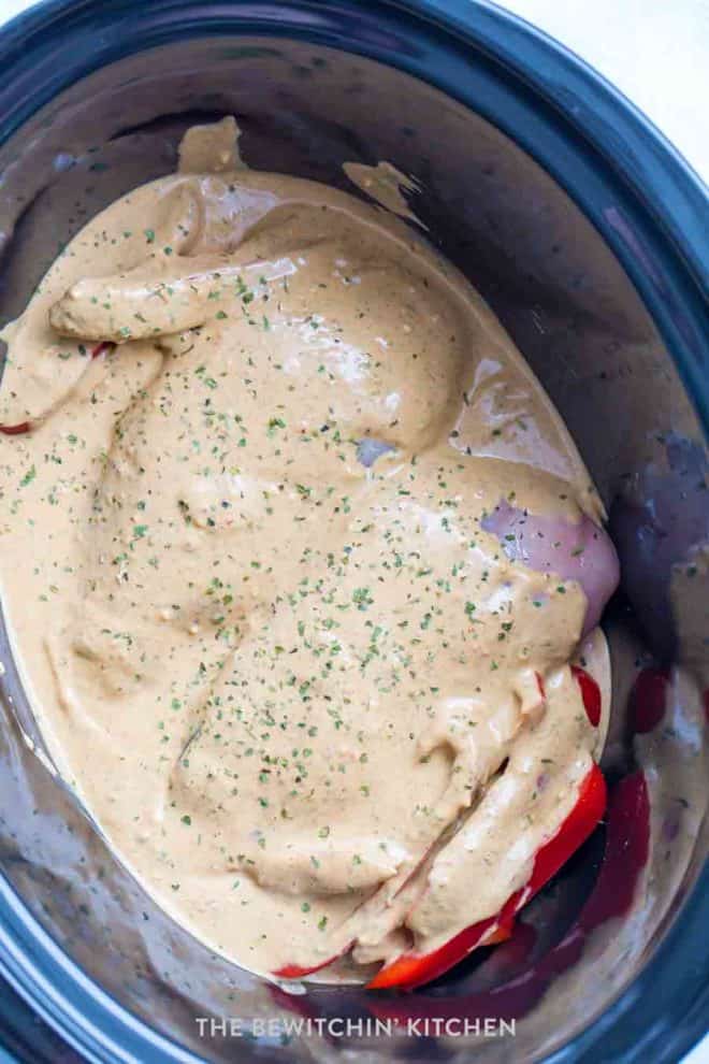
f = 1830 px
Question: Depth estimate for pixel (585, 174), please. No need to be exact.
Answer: 45 centimetres.

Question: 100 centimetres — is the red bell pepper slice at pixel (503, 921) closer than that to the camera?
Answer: Yes.

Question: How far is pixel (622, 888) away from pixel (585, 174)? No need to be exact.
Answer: 19 centimetres.

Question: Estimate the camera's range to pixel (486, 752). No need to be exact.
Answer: 52 centimetres.

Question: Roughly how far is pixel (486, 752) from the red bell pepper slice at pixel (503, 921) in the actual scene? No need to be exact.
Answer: 5 centimetres.

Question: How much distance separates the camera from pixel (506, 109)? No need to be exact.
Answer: 45 centimetres.

